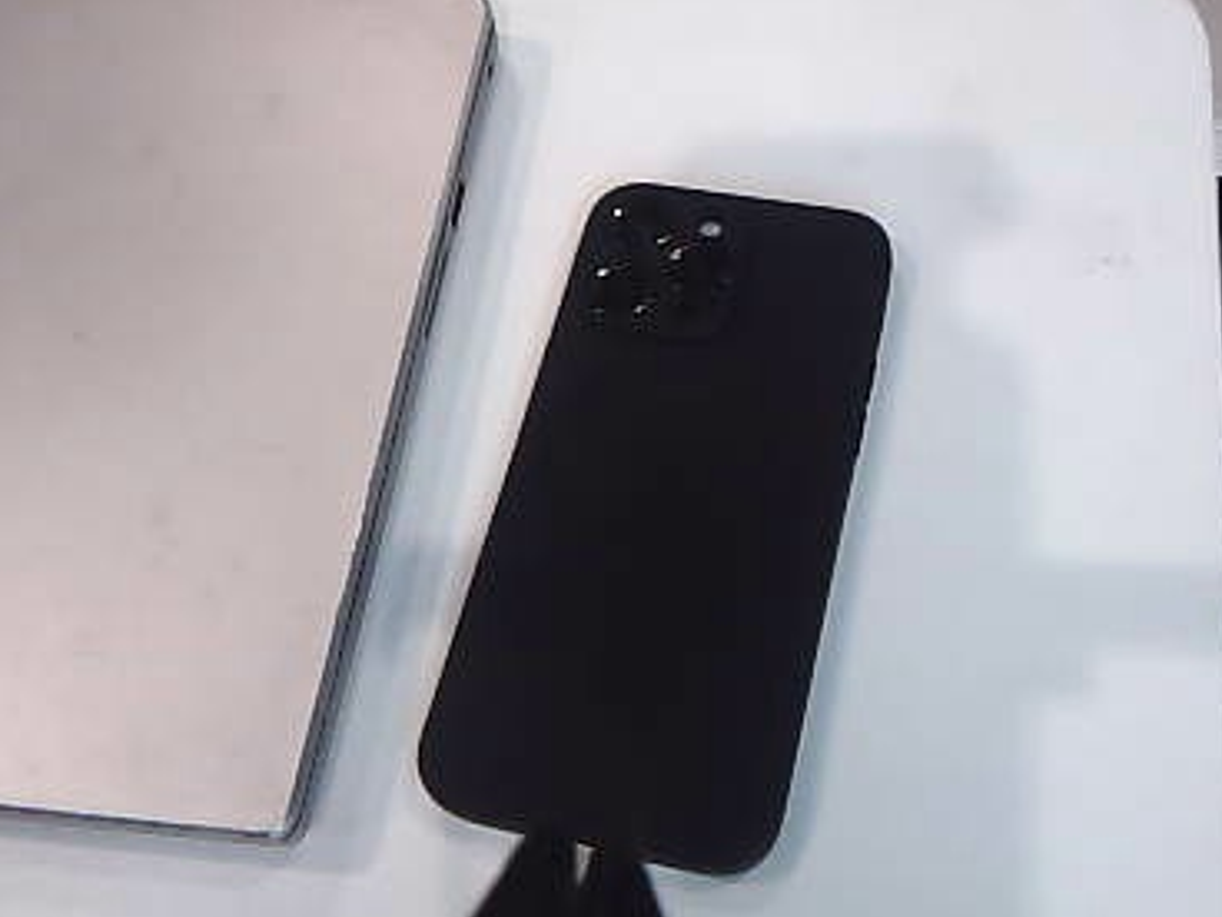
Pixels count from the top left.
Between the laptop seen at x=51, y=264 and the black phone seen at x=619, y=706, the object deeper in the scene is the laptop.
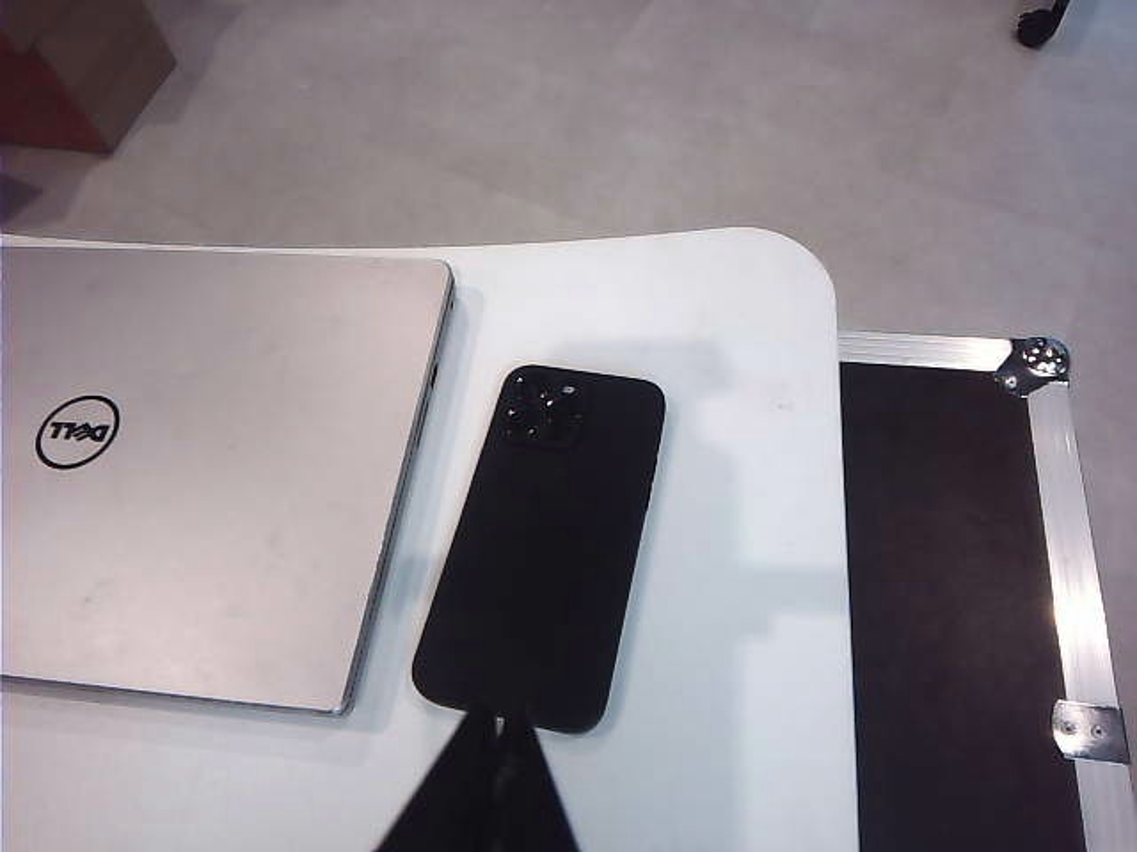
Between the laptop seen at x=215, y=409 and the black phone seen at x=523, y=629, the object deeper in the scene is the laptop.
